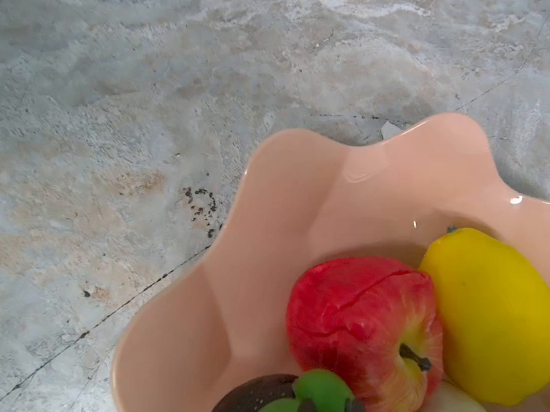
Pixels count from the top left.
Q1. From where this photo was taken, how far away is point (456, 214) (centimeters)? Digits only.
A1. 18.4

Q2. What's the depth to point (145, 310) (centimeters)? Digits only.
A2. 13.1

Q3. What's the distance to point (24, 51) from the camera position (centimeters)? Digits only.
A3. 22.6

